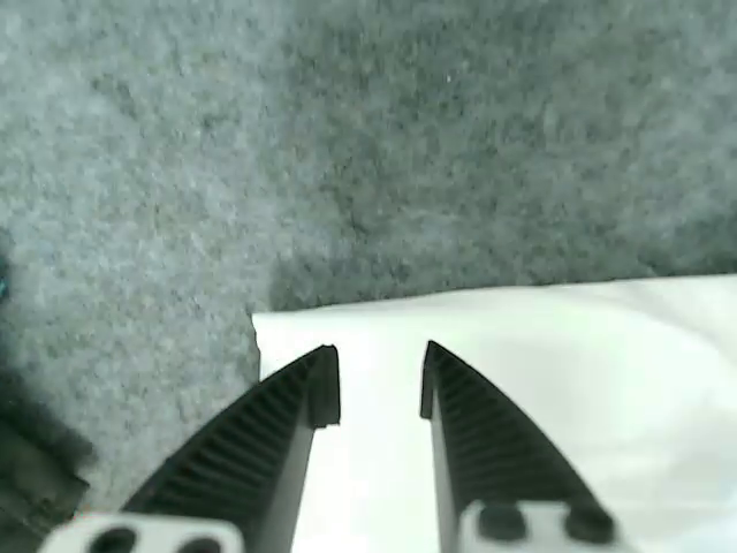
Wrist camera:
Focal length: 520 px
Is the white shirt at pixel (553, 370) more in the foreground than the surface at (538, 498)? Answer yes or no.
No
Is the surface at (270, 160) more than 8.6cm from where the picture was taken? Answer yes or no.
Yes
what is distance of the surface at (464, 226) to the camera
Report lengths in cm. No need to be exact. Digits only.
16
